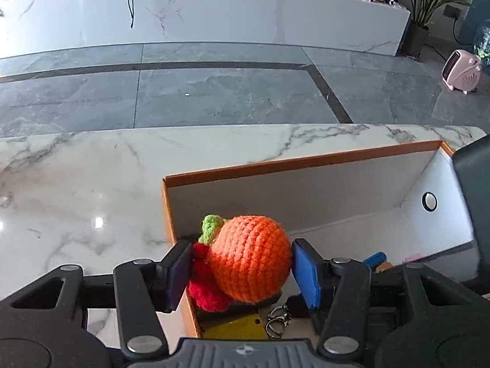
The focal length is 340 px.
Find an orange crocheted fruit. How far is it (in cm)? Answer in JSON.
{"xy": [249, 256], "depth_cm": 12.9}
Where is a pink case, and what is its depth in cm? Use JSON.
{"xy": [463, 68], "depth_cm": 151.8}
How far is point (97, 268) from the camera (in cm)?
29.4
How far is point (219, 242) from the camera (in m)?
0.14
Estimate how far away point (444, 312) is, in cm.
6.4
